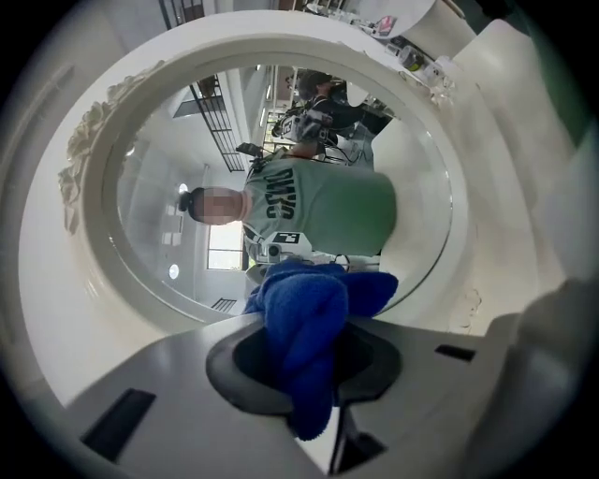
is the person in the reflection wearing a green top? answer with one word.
yes
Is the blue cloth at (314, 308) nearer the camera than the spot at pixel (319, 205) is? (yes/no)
Yes
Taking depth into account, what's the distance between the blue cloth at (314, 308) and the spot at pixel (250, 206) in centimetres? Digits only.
62.4
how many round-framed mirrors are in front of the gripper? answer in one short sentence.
there is one mirror.
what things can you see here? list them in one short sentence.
i can see a gripper holding a blue cloth, a white-framed mirror with flower decorations, and people and a window in the reflection.
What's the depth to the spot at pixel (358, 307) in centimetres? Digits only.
10.3
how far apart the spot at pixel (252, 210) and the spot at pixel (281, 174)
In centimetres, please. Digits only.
20.4
